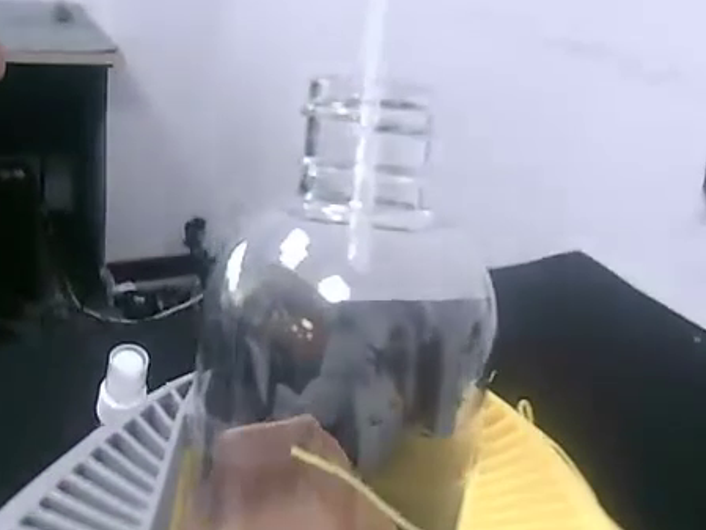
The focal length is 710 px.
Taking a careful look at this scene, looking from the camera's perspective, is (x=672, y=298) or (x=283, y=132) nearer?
(x=672, y=298)

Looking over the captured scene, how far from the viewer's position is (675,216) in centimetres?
76.9

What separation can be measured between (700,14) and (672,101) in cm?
8.4

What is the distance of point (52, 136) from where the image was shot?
64.08 inches

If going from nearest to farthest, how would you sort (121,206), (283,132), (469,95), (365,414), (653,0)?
(365,414) < (653,0) < (469,95) < (283,132) < (121,206)

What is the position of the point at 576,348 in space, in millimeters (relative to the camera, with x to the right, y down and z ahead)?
(216, 81, 716)

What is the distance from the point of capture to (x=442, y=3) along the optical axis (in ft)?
3.268

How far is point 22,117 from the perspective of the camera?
5.176 feet

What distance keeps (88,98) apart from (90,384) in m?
1.233

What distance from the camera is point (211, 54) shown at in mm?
1698

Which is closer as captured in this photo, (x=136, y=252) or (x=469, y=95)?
(x=469, y=95)

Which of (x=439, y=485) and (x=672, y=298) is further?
(x=672, y=298)

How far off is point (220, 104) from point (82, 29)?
0.375m

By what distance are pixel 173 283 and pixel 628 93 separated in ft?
4.602

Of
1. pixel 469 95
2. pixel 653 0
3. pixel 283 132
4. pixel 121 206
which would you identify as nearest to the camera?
pixel 653 0

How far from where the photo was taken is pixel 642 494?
0.532 meters

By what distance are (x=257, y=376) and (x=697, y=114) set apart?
73.7cm

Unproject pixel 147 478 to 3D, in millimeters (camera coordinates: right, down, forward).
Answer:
(-28, 29, 97)

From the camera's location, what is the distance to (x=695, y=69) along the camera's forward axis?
71.9cm

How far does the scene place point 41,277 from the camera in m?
1.714

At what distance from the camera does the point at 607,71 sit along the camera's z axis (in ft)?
2.632

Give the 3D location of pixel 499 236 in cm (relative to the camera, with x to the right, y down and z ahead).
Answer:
(19.7, -3.9, 98.7)

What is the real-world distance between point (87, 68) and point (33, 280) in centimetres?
53.3
